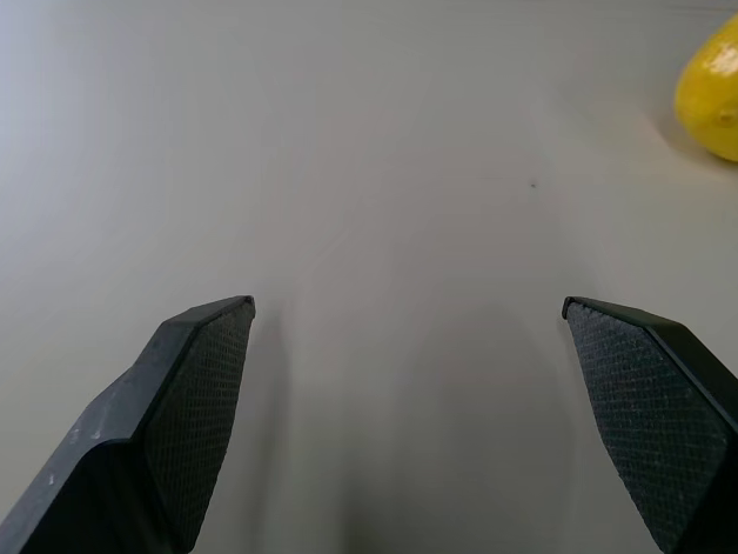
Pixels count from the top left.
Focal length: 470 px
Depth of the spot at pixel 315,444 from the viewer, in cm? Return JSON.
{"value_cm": 10}
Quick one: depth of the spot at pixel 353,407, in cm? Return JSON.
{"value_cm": 10}
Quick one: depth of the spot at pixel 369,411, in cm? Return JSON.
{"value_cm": 10}
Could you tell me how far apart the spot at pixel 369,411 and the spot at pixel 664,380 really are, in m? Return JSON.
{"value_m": 0.06}
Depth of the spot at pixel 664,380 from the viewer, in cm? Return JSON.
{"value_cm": 7}
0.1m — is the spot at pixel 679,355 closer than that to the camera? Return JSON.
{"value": true}
